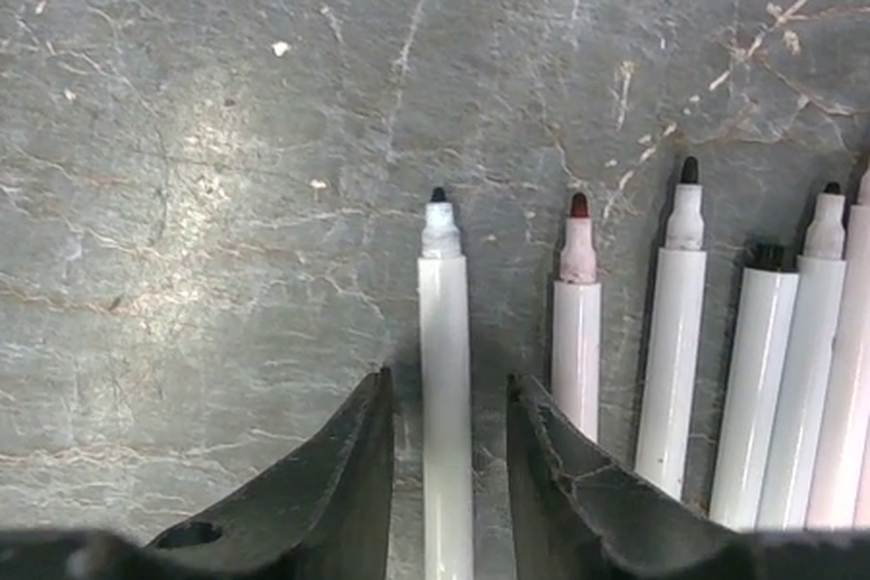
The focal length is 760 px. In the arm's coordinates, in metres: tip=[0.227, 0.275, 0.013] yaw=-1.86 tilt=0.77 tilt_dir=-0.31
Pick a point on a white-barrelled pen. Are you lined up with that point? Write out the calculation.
White-barrelled pen: pixel (579, 290)
Going straight down, the gripper lands at: (450, 398)
Gap right in the image ≈ 0.025 m
Gap up in the image ≈ 0.022 m
Image right, in the arm's axes = (cos(yaw), sin(yaw)) = (cos(-1.86), sin(-1.86)) = (-0.285, -0.958)
Image up, in the arm's axes = (-sin(yaw), cos(yaw)) = (0.958, -0.285)
Move = gap right · image right + gap up · image up = 0.025 · (-0.285, -0.958) + 0.022 · (0.958, -0.285) = (0.014, -0.030) m
New position = tip + move = (0.227, 0.275) + (0.014, -0.030) = (0.241, 0.245) m
Length of the move = √(0.014² + (-0.030)²) = 0.033 m
Lined up (within 0.02 m)? 0.033 ≥ 0.02, so no
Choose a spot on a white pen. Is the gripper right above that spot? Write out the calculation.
White pen: pixel (441, 267)
Going straight down, the gripper lands at: (450, 398)
Gap right in the image ≈ -0.001 m
Gap up in the image ≈ 0.026 m
Image right, in the arm's axes = (cos(yaw), sin(yaw)) = (cos(-1.86), sin(-1.86)) = (-0.285, -0.958)
Image up, in the arm's axes = (-sin(yaw), cos(yaw)) = (0.958, -0.285)
Move = gap right · image right + gap up · image up = -0.001 · (-0.285, -0.958) + 0.026 · (0.958, -0.285) = (0.025, -0.006) m
New position = tip + move = (0.227, 0.275) + (0.025, -0.006) = (0.252, 0.269) m
Length of the move = √(0.025² + (-0.006)²) = 0.026 m
Lined up (within 0.02 m)? 0.026 ≥ 0.02, so no
